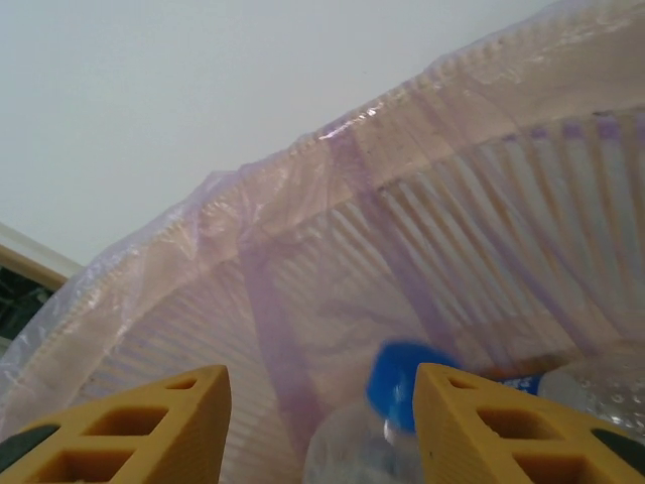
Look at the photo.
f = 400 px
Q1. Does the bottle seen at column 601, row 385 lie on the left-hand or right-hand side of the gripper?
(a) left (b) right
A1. (b) right

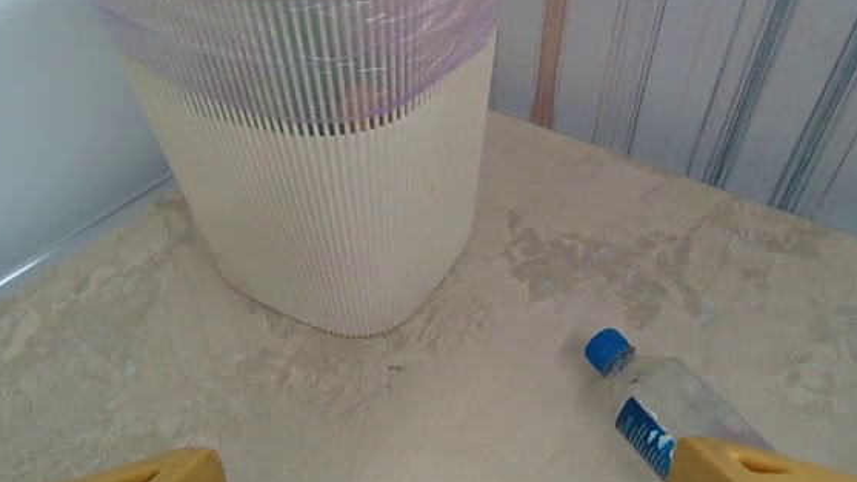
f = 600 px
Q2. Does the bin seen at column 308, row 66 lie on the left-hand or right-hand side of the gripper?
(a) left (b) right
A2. (a) left

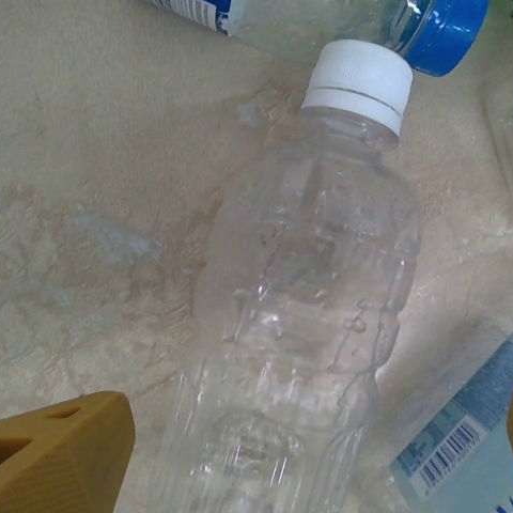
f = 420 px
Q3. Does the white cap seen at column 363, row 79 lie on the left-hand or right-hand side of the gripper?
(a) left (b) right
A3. (b) right

